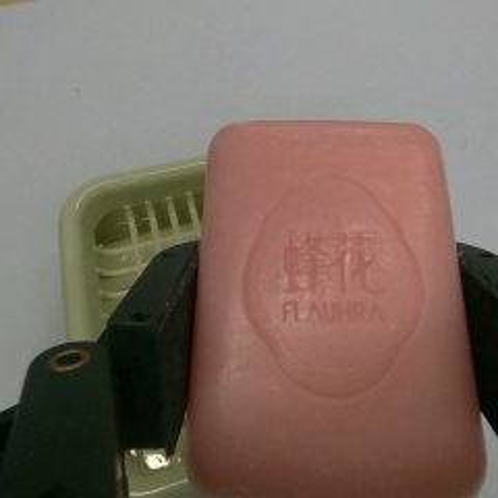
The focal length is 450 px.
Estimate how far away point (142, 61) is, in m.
0.26
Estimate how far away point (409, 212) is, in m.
0.08
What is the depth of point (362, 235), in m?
0.07
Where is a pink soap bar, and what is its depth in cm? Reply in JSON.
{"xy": [333, 405], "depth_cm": 6.7}
